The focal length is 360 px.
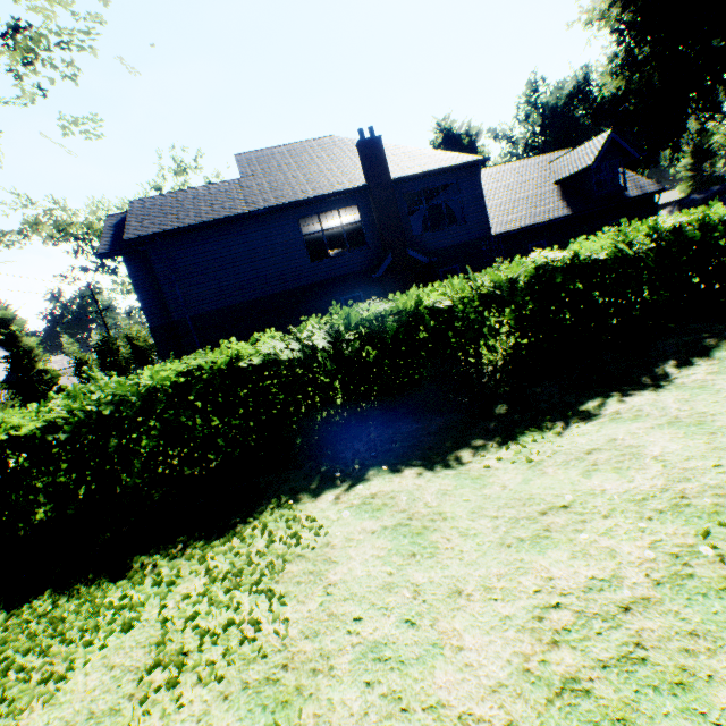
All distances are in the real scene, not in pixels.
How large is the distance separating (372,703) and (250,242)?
15.8m

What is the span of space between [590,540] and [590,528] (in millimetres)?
177

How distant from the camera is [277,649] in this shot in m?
3.04

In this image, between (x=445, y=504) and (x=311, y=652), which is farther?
(x=445, y=504)

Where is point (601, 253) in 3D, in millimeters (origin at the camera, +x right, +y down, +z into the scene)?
(5093, -2335, 7742)

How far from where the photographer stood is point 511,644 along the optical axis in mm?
2705

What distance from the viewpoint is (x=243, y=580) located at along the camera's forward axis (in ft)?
13.1

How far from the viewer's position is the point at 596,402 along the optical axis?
6.12m

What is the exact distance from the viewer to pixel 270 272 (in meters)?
15.8

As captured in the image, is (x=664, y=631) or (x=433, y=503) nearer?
(x=664, y=631)

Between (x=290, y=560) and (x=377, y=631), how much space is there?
146 centimetres

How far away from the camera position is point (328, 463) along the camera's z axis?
6113 mm

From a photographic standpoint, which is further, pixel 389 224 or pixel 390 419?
pixel 389 224

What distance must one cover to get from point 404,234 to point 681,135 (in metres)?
63.8

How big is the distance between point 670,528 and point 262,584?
4003mm

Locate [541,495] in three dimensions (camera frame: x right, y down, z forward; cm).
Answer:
(211, 156, 429)

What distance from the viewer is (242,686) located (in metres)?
2.81

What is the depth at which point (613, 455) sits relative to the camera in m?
4.60

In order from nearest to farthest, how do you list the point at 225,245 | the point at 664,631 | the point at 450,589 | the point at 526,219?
the point at 664,631, the point at 450,589, the point at 225,245, the point at 526,219

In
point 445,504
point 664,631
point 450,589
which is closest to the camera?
point 664,631

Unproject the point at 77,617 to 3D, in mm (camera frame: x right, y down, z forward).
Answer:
(-3248, 2899, 4133)

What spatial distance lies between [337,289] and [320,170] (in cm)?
597

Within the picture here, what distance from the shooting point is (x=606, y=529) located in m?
3.53
